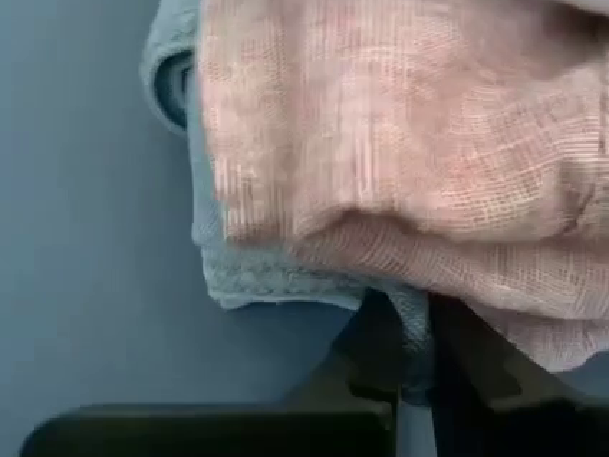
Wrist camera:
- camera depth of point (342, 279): 105 millimetres
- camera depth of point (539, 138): 74 millimetres
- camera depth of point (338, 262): 82 millimetres
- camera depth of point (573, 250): 84 millimetres
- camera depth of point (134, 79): 142 millimetres
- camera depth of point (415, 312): 87 millimetres
